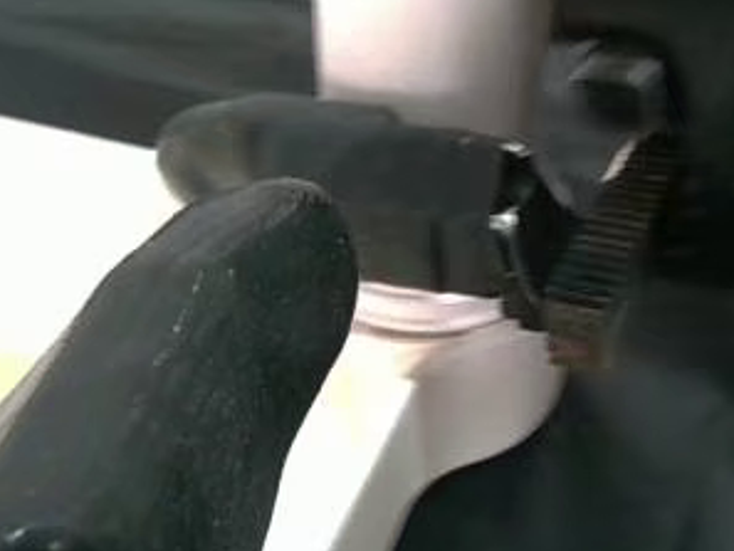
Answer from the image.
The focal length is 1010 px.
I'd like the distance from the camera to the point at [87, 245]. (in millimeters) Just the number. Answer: 213
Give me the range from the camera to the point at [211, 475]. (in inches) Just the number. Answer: 2.7
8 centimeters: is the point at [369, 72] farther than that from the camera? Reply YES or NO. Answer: YES.
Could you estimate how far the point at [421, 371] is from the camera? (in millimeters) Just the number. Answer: 174
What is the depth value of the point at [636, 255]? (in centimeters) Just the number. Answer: 13.9
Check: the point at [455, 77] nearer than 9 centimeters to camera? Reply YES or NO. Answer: NO.
